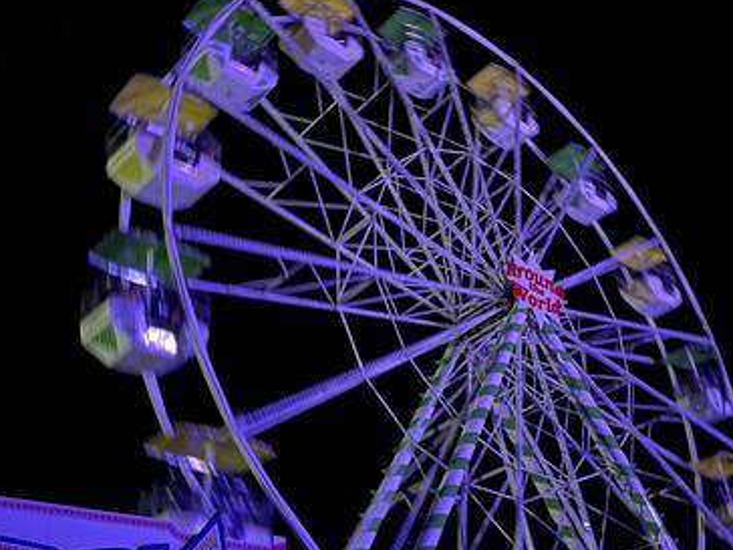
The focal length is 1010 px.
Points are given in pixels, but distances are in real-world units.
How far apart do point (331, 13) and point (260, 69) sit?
1.88 m

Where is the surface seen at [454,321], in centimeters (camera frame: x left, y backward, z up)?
(-126, -1444, -66)

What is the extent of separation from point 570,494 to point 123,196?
7878 mm

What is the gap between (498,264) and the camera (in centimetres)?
1520

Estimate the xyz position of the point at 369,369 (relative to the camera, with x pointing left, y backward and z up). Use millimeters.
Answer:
(-39, -12328, -1156)

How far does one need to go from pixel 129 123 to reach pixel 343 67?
3.63 meters

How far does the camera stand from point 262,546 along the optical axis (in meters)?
8.16

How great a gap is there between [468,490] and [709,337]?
227 inches

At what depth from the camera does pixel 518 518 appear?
1460 centimetres

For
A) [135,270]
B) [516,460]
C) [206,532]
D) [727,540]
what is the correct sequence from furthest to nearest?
1. [727,540]
2. [516,460]
3. [135,270]
4. [206,532]

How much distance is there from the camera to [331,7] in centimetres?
1440

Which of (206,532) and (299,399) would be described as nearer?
(206,532)

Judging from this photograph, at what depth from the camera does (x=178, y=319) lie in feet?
36.6

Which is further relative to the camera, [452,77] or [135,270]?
[452,77]

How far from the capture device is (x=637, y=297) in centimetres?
1789

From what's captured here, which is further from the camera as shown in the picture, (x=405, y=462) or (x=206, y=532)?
(x=405, y=462)

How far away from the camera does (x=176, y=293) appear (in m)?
11.2

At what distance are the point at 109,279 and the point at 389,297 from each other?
404 centimetres

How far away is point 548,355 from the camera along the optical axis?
14972 mm

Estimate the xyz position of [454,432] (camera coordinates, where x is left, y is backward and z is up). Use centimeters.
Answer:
(-121, -1383, -216)

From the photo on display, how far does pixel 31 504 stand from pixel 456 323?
8.22 m

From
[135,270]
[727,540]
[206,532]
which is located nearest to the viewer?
[206,532]

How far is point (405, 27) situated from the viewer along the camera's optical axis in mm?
15736
